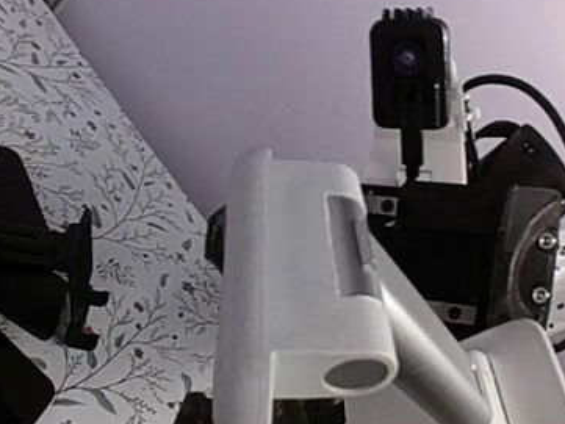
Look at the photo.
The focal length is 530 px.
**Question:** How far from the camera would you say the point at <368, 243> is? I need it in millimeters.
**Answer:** 87 mm

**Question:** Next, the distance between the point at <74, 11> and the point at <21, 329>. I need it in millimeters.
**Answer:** 633 mm

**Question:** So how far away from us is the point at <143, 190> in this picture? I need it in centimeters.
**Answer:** 66.5 cm

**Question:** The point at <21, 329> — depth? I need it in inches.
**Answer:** 14.9 in

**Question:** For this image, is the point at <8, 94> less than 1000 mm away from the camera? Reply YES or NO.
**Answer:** YES

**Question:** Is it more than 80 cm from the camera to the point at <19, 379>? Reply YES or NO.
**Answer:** NO

